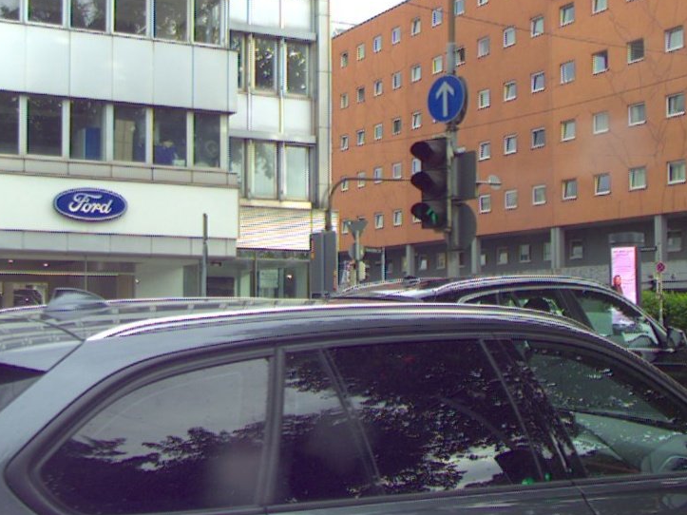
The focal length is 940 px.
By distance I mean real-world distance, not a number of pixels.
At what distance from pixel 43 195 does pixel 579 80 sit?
50.9 metres

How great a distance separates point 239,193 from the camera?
31834 mm

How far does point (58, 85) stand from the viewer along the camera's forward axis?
24552mm

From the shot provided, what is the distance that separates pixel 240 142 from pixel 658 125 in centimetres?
3836

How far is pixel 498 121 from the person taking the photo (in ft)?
245

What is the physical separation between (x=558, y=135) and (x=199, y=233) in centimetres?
5021

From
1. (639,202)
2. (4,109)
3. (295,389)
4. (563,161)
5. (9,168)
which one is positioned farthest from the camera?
(563,161)

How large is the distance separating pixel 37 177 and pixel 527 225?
5558 cm

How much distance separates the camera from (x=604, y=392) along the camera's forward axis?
3.07 m

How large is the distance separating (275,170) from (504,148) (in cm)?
4384

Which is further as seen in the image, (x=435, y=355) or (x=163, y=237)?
(x=163, y=237)

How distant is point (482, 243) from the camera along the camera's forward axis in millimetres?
80250

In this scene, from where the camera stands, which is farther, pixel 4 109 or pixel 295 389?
pixel 4 109

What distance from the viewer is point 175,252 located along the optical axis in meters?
27.0

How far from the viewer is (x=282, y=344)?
7.58 feet

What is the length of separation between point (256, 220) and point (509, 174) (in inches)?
1759

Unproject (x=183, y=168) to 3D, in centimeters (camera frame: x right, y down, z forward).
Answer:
(-458, -245, 2647)

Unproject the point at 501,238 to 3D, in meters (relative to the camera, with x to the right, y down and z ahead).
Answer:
(12.09, -1.50, 78.48)

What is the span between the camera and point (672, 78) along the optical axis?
204 ft

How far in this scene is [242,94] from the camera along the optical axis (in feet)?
105

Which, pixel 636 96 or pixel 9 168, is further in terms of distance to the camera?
pixel 636 96

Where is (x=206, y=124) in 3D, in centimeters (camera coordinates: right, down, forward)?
(-409, -378, 2761)

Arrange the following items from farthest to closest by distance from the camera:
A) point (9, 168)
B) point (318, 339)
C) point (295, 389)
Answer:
1. point (9, 168)
2. point (295, 389)
3. point (318, 339)
